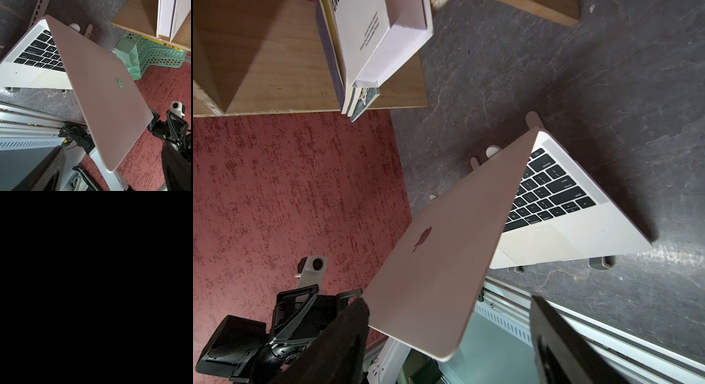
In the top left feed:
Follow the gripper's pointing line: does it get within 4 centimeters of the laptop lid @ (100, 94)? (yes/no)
yes
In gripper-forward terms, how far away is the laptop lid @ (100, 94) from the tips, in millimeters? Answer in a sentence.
The remaining forward travel before the fingers are even with the laptop lid @ (100, 94) is 96 millimeters.
